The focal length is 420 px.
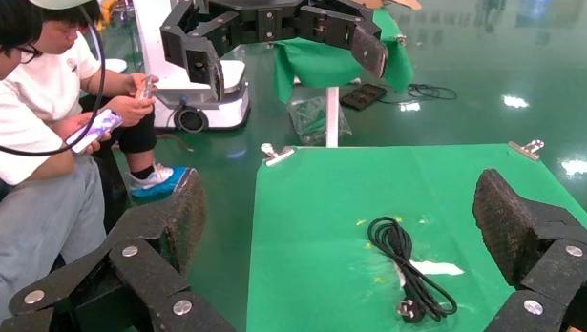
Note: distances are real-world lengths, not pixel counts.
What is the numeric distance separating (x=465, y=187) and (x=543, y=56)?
2.647 metres

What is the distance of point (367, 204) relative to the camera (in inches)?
29.42

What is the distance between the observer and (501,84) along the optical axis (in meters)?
2.514

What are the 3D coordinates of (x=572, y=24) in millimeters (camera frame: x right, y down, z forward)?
(2301, -1170, 3283)

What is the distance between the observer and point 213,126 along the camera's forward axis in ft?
7.246

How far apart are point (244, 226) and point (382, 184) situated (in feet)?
3.067

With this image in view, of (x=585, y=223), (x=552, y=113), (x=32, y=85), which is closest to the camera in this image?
(x=585, y=223)

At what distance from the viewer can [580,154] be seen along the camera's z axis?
1.931 m

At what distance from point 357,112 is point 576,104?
1.268m

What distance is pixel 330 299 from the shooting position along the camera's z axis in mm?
587

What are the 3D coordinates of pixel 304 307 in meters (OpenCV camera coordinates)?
(0.016, 0.194, 0.577)

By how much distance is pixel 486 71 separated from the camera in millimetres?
2682

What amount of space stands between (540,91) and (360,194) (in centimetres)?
221.6

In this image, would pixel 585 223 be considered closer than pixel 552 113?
Yes

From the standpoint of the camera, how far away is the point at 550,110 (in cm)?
226.1

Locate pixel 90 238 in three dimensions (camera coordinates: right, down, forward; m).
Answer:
(-0.510, 0.183, 1.070)

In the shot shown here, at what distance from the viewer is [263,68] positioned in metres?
2.862

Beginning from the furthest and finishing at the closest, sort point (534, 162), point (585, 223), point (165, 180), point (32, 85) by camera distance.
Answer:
point (165, 180) > point (32, 85) > point (534, 162) > point (585, 223)

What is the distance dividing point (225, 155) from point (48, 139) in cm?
119.1

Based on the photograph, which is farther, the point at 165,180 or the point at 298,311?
the point at 165,180

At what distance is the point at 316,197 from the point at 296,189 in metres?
0.045

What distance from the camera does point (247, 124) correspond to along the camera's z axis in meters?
2.268

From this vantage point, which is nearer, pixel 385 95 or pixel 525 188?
pixel 525 188
